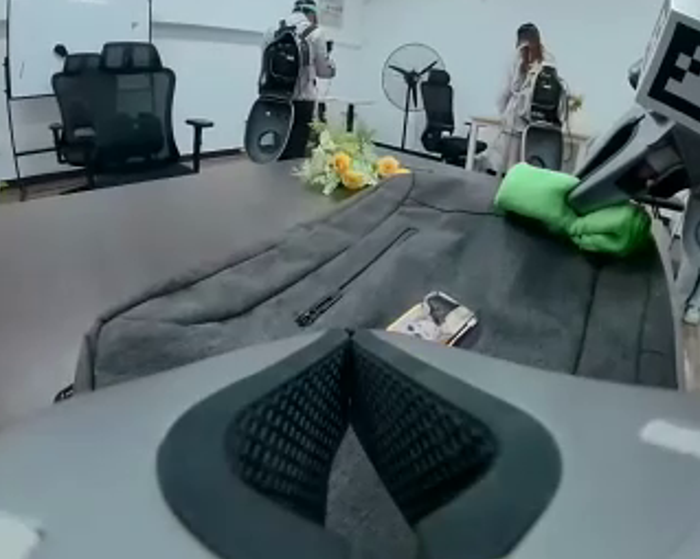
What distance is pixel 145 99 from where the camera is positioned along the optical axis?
55.40 inches

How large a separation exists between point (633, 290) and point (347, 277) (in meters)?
0.234

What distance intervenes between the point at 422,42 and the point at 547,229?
408.4 cm

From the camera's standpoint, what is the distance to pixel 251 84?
3106 mm

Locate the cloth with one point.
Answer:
[534,194]

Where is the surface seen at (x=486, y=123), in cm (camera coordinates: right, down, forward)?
(114.5, -122.4, 239.6)

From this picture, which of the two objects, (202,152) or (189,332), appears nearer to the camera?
(189,332)

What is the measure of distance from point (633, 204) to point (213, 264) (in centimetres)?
36.6

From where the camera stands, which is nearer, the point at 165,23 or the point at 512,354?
the point at 512,354

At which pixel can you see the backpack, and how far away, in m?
(360, 268), 0.291 m

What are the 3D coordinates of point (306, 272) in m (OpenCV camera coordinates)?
(-0.036, -0.005, 0.280)

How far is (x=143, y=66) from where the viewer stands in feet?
4.374

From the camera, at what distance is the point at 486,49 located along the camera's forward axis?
9.260ft

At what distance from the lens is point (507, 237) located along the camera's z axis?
12.06 inches

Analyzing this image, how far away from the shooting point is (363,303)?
255 millimetres

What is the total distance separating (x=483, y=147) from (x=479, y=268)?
313.3cm

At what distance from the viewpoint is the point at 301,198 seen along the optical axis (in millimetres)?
553

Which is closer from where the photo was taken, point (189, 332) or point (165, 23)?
point (189, 332)

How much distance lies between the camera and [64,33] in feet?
4.992
